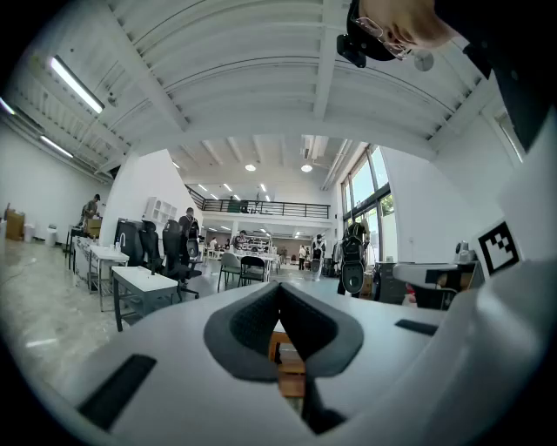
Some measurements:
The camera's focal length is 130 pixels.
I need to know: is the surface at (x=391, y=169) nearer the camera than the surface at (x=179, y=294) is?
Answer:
no
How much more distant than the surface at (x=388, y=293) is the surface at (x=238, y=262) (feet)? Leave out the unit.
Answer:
3.2
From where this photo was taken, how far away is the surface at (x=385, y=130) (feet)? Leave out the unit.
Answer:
4.0
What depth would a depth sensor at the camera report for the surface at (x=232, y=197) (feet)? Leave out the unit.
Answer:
24.2
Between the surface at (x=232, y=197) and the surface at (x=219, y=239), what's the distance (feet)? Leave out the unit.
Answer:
8.4
